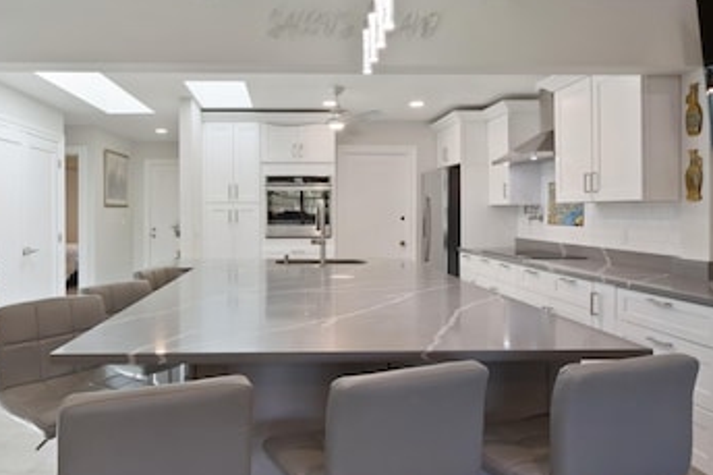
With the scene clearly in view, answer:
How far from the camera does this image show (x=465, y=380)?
134cm

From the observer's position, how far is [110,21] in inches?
120

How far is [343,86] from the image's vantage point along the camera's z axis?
511 centimetres

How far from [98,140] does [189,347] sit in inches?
254

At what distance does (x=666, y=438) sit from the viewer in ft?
4.80

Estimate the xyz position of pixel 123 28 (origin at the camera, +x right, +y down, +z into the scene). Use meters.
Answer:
(-1.25, -1.12, 3.06)

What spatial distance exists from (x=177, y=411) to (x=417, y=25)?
267 centimetres

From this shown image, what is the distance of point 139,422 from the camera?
1.14m

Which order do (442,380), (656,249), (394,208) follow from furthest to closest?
(394,208), (656,249), (442,380)

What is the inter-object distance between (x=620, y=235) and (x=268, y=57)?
278 cm

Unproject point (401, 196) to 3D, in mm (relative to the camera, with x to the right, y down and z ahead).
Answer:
(498, -499, 7183)

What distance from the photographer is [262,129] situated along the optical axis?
6.31 metres

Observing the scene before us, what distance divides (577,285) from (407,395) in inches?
113

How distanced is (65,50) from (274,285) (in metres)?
1.70

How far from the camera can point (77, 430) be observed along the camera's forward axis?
3.58ft

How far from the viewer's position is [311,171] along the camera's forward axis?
635cm

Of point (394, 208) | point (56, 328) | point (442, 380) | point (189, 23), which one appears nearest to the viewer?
point (442, 380)

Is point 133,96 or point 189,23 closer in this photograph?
point 189,23

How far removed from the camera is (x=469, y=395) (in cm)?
135

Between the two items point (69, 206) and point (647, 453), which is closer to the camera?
point (647, 453)

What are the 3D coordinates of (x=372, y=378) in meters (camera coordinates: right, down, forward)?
(0.03, 0.29, 1.26)

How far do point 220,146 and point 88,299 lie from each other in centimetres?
419

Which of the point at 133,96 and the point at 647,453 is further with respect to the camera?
the point at 133,96
